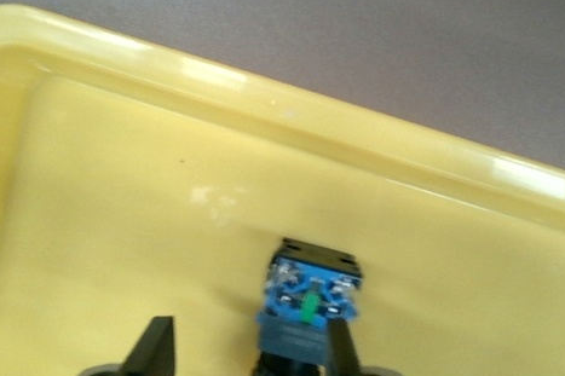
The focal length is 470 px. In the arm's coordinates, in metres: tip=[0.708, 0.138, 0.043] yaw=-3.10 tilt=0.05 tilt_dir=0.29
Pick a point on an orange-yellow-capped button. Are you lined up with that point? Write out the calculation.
Orange-yellow-capped button: pixel (304, 346)
Going straight down, the gripper lands at: (256, 322)
Offset right in the picture ≈ 0.019 m
Offset up in the picture ≈ -0.008 m
Picture right, in the arm's axes = (cos(yaw), sin(yaw)) = (cos(-3.10), sin(-3.10)) = (-0.999, -0.042)
Picture up, in the arm's axes = (-sin(yaw), cos(yaw)) = (0.042, -0.999)
Move = offset right · picture right + offset up · picture up = 0.019 · (-0.999, -0.042) + (-0.008) · (0.042, -0.999) = (-0.019, 0.007) m
Goal = tip + move = (0.708, 0.138) + (-0.019, 0.007) = (0.689, 0.145) m
Distance to move = √((-0.019)² + 0.007²) = 0.02025 m
Lined up (within 0.02 m)? 0.02025 ≥ 0.02, so no
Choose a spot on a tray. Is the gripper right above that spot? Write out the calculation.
Tray: pixel (74, 183)
Going straight down, the gripper lands at: (256, 322)
Offset right in the picture ≈ -0.081 m
Offset up in the picture ≈ 0.051 m
Picture right, in the arm's axes = (cos(yaw), sin(yaw)) = (cos(-3.10), sin(-3.10)) = (-0.999, -0.042)
Picture up, in the arm's axes = (-sin(yaw), cos(yaw)) = (0.042, -0.999)
Move = offset right · picture right + offset up · picture up = -0.081 · (-0.999, -0.042) + 0.051 · (0.042, -0.999) = (0.083, -0.048) m
Goal = tip + move = (0.708, 0.138) + (0.083, -0.048) = (0.791, 0.090) m
Distance to move = √(0.083² + (-0.048)²) = 0.096 m
Lined up (within 0.02 m)? 0.096 ≥ 0.02, so no
